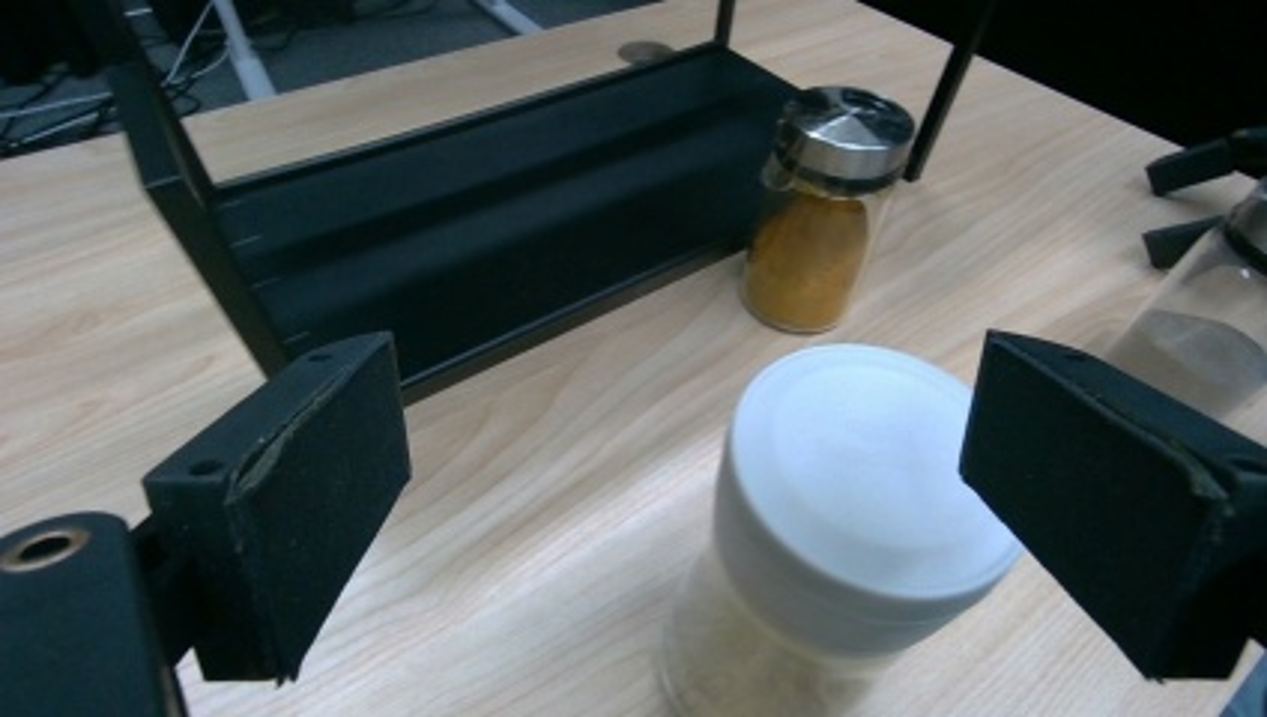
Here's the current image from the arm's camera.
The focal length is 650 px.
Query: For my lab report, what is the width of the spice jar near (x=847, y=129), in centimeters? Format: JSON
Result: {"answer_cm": 5.0}
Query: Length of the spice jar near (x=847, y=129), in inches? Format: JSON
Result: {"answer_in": 4.3}
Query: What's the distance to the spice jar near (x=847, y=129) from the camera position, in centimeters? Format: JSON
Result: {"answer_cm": 26.1}
